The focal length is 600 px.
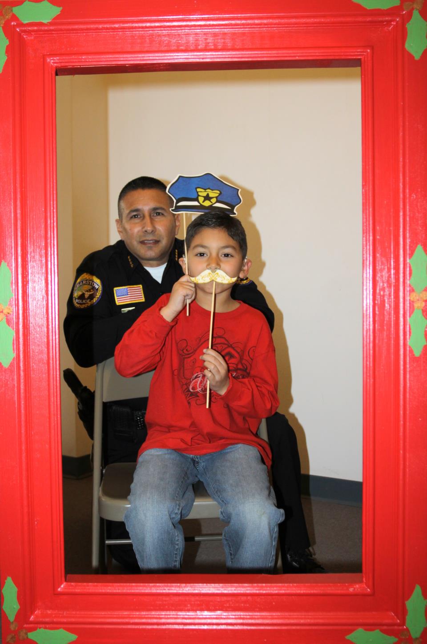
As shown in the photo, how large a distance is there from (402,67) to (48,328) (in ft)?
2.79

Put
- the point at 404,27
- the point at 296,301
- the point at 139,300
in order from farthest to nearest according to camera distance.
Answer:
the point at 296,301
the point at 139,300
the point at 404,27

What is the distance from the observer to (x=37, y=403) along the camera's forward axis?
1.20m

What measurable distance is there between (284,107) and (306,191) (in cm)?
38

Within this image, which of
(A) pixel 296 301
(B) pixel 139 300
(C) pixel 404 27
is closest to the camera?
(C) pixel 404 27

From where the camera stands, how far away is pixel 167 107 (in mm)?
2775

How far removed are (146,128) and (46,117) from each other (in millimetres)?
1724

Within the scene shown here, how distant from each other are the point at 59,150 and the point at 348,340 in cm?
157

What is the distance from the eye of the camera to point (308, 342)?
8.84 feet

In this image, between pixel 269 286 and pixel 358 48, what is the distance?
1646 millimetres

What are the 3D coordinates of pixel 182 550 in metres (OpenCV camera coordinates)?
(-0.07, 0.54, 1.42)

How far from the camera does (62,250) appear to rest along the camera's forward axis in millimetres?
2893

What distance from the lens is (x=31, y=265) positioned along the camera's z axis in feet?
3.93

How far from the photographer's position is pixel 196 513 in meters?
1.50

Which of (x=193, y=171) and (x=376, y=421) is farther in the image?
(x=193, y=171)

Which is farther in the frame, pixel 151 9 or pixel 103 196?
pixel 103 196

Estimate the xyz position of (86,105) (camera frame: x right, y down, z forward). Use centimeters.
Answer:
(-61, -105, 291)

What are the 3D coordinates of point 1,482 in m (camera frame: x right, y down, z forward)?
(-0.42, 0.32, 1.21)

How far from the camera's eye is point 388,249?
45.8 inches

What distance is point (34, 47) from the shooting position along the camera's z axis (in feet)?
3.88

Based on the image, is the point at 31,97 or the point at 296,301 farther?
the point at 296,301

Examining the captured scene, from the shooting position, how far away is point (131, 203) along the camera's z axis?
2.07 m

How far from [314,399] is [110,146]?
1.56 metres
